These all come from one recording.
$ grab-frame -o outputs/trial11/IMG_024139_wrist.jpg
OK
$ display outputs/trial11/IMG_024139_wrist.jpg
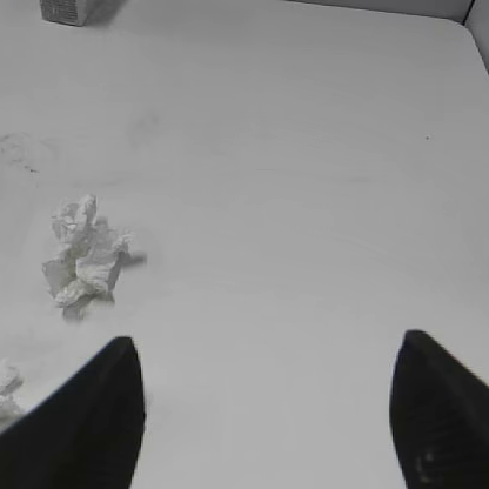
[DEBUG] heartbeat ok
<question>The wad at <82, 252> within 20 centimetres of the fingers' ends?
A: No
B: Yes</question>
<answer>A: No</answer>
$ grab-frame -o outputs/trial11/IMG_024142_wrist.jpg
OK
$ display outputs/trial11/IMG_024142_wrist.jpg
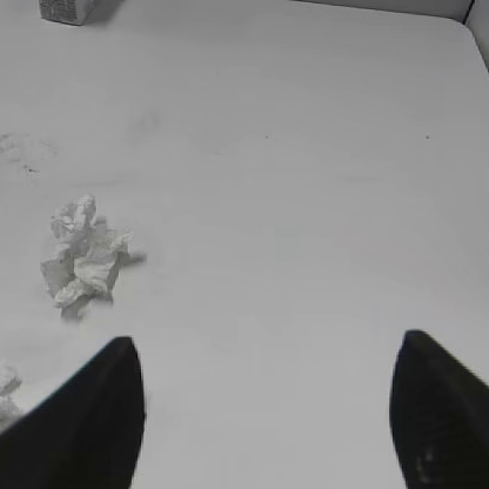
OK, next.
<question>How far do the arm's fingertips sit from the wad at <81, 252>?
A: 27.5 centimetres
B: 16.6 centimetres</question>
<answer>A: 27.5 centimetres</answer>
